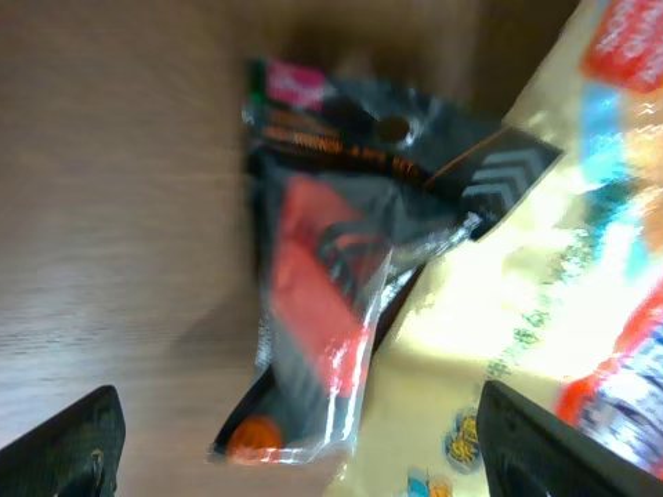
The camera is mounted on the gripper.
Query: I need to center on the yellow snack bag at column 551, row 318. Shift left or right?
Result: Right.
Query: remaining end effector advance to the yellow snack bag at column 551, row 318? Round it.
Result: 4 cm.
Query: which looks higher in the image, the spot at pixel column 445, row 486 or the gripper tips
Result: The gripper tips.
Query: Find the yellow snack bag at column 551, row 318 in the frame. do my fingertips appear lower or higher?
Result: Lower.
